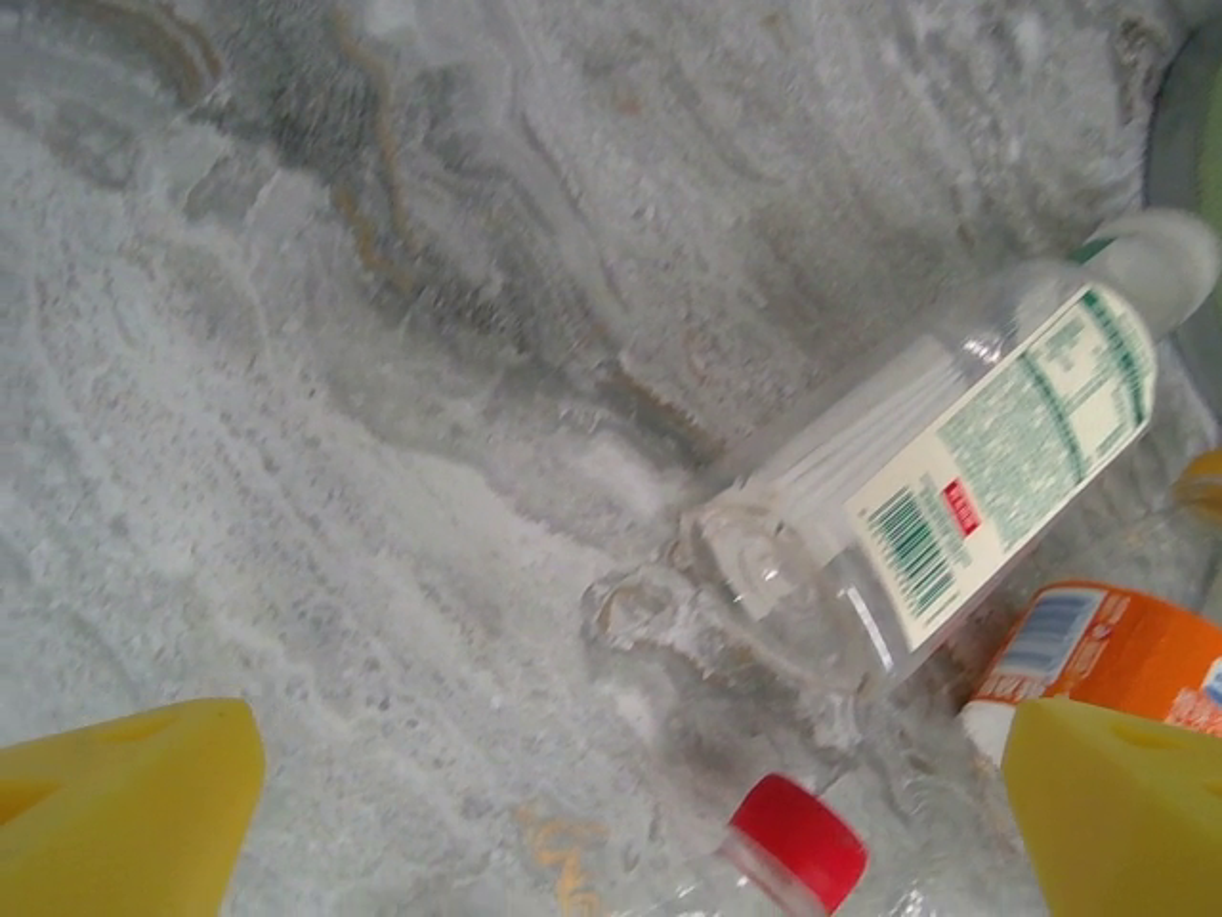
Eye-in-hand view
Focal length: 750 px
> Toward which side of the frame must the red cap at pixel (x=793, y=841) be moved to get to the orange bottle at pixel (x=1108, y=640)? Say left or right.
right
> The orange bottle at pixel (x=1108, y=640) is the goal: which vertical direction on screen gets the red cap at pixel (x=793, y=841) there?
up
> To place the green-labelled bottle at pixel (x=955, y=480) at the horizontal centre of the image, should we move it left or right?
left
